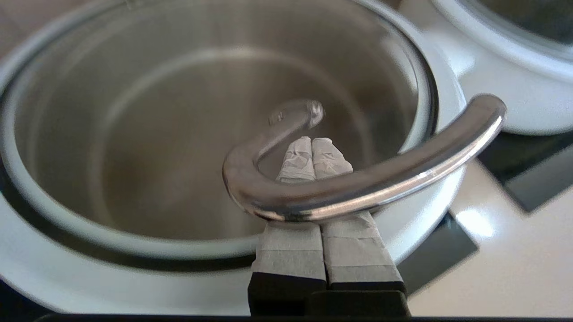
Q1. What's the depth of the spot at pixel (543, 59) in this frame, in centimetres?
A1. around 30.6 centimetres

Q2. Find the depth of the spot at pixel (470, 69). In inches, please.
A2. around 13.9 inches

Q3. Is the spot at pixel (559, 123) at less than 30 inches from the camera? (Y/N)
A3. Y

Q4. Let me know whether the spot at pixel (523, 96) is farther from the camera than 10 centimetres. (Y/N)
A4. Y

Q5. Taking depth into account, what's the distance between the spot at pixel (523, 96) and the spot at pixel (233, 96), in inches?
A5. around 13.4 inches

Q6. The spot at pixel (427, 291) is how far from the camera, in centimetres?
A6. around 31.7 centimetres

